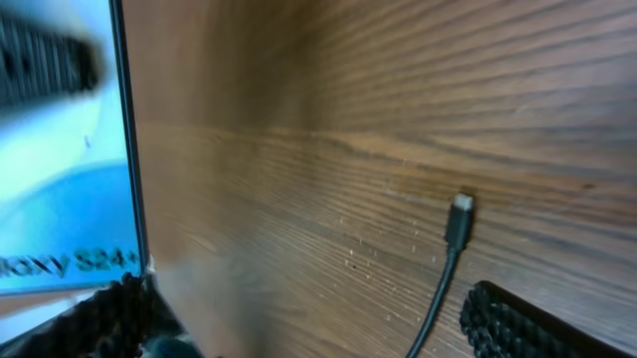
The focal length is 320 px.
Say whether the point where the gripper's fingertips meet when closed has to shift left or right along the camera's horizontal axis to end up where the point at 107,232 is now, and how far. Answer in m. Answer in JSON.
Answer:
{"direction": "left", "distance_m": 0.088}

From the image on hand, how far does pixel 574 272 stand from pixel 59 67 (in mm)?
211

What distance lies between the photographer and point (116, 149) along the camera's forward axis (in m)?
0.127

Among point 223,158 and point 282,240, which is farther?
point 223,158

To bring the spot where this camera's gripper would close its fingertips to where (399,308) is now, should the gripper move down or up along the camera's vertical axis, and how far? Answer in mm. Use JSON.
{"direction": "down", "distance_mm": 48}

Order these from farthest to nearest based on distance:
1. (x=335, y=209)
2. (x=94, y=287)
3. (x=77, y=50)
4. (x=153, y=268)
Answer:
(x=153, y=268)
(x=335, y=209)
(x=94, y=287)
(x=77, y=50)

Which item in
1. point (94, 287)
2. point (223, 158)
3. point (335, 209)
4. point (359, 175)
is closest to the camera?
point (94, 287)

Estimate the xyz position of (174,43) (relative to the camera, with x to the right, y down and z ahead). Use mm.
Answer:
(-185, -176, 420)

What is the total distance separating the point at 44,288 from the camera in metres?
0.137

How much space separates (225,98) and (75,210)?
0.744 ft

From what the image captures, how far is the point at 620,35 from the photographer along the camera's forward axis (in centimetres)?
10.5

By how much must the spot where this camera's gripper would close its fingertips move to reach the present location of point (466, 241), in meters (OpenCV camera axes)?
(0.073, -0.004, 0.061)

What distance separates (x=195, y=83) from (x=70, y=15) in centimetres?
28.6

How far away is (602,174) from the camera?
115mm

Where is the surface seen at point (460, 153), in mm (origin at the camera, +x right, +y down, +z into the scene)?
(69, -11, 153)

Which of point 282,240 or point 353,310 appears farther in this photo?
point 282,240

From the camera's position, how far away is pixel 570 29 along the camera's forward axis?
113 mm

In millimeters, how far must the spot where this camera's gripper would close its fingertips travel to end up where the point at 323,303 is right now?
184

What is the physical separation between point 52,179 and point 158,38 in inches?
16.37

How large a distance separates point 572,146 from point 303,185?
0.573 feet

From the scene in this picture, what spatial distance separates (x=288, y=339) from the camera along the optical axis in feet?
1.077

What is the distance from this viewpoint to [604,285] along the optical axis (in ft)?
0.394

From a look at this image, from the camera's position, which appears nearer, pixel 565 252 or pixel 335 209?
pixel 565 252

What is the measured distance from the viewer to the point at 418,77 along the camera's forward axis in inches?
6.38

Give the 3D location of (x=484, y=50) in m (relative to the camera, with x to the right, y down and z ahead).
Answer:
(0.072, -0.054, 0.136)

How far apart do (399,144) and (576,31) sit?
0.286 feet

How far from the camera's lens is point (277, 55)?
0.826ft
